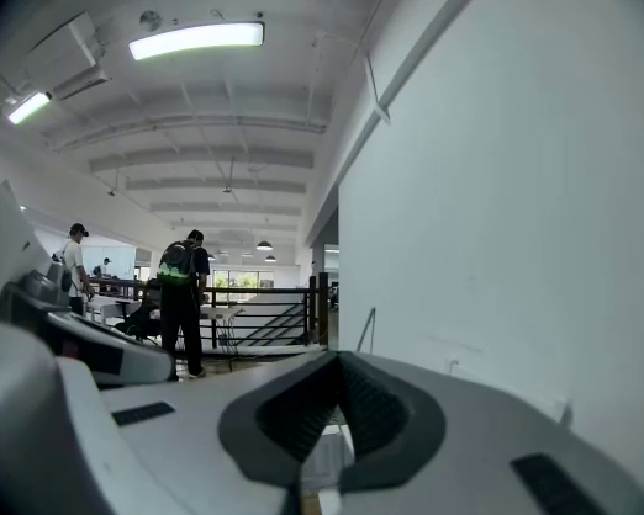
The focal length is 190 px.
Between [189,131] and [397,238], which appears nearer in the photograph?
[397,238]

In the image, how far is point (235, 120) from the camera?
82.77 inches

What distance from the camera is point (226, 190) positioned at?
3.234 meters

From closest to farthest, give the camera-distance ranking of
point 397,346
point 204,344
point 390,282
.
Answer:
point 397,346
point 390,282
point 204,344

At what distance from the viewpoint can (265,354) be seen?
7.841 ft

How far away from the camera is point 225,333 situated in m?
2.434

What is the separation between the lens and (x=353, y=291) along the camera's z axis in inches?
52.15

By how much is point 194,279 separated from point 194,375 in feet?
3.512

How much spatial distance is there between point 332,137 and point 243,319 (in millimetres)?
2661

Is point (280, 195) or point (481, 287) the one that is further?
point (280, 195)

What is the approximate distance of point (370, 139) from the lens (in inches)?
44.22

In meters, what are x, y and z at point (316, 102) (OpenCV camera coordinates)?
(-0.117, -2.045, 2.068)

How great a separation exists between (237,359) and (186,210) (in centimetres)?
452.7

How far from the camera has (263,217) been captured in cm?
526.2

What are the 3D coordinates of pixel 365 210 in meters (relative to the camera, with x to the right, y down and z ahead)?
(0.284, -0.313, 1.179)

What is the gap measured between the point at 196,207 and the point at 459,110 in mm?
5947

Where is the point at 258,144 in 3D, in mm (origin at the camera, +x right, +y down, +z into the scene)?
(-1161, -1994, 2988)

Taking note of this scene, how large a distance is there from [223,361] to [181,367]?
21.72 inches

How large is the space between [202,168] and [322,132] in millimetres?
2817

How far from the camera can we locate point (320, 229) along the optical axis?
11.138ft

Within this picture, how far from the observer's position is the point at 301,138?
2.846m

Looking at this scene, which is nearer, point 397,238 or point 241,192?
point 397,238

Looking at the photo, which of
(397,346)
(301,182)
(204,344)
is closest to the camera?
(397,346)
